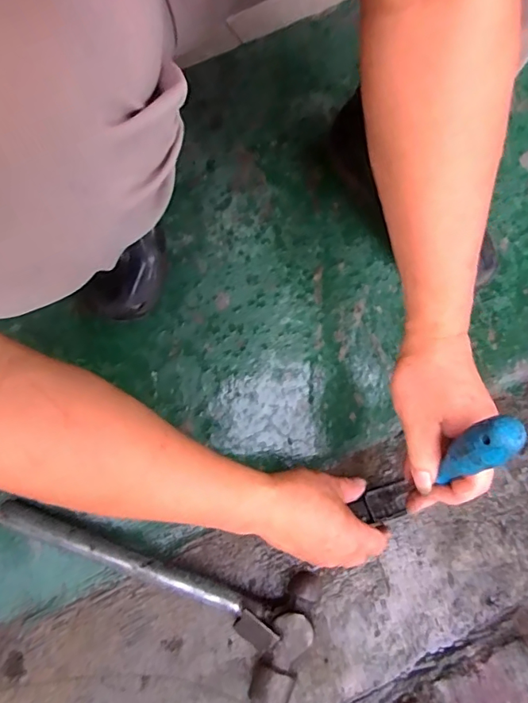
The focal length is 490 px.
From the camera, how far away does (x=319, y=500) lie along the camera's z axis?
0.399 metres

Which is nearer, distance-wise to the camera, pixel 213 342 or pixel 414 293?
pixel 414 293

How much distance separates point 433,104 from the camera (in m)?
0.303

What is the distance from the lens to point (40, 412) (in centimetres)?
28.0

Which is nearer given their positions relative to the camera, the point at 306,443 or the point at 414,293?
the point at 414,293

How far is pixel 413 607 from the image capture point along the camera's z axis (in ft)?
1.573

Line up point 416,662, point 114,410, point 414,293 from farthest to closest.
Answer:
1. point 416,662
2. point 414,293
3. point 114,410

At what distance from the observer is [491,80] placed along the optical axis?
0.299 m

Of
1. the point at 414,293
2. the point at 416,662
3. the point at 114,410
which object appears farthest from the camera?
the point at 416,662

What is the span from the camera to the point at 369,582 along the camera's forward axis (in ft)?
1.604

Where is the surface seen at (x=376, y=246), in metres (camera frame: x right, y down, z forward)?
(0.129, -0.121, 0.570)

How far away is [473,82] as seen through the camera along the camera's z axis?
29.6 centimetres

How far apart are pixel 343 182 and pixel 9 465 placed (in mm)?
467

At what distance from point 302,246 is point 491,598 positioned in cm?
42.2

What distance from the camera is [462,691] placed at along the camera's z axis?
1.491 feet

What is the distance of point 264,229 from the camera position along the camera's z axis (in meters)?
0.570

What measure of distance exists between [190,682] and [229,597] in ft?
0.322

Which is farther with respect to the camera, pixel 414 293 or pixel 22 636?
pixel 22 636

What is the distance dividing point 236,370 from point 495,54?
350mm

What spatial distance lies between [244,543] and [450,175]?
394 millimetres

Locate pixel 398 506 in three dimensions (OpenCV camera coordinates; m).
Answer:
(0.129, 0.149, 0.465)

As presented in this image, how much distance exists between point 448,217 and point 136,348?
13.51 inches

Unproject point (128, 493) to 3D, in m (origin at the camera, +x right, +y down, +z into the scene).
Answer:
(-0.089, 0.093, 0.312)
